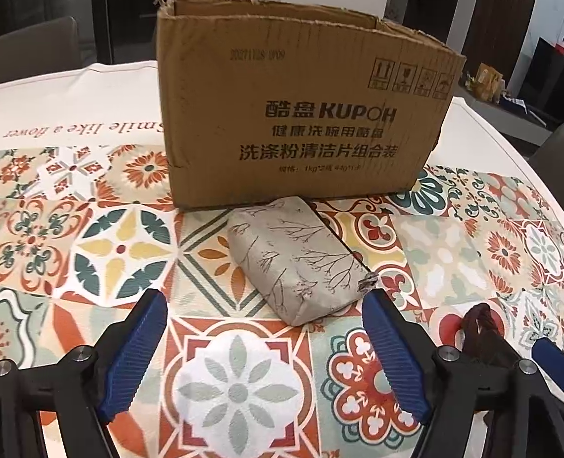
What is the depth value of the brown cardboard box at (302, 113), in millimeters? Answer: Looks like 195 millimeters.
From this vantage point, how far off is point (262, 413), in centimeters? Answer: Roughly 14.9 centimeters.
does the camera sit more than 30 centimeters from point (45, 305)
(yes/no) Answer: no
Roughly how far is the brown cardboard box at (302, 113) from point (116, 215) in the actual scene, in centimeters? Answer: About 16.9 centimeters apart.
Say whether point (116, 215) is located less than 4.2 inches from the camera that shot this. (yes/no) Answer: no
